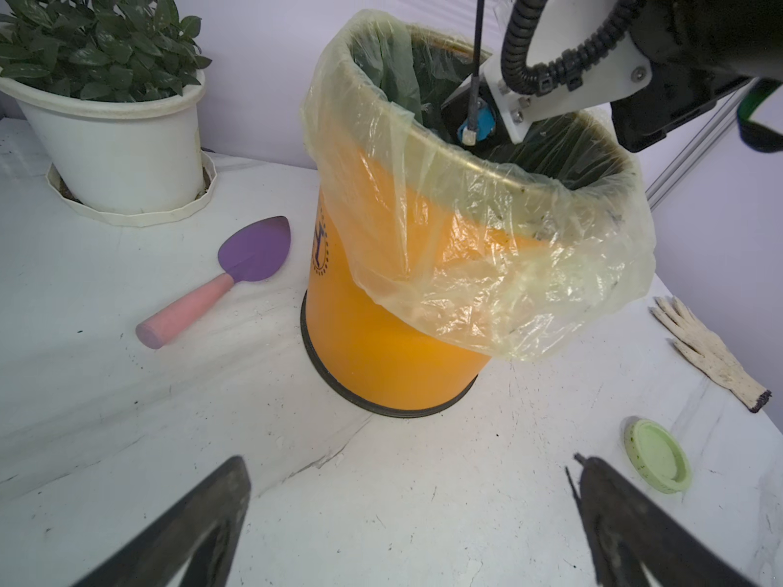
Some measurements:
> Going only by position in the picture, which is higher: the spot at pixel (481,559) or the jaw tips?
In the picture, the jaw tips appear higher than the spot at pixel (481,559).
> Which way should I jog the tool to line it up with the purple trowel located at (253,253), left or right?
Left for the purple trowel located at (253,253).
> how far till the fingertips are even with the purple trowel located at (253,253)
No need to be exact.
That'd be 32 cm.
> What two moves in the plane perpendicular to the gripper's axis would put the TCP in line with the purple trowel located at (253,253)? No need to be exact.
Shift 20 cm to the left and 6 cm down.
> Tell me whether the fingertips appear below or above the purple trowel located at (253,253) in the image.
In the image, the fingertips are below the purple trowel located at (253,253).
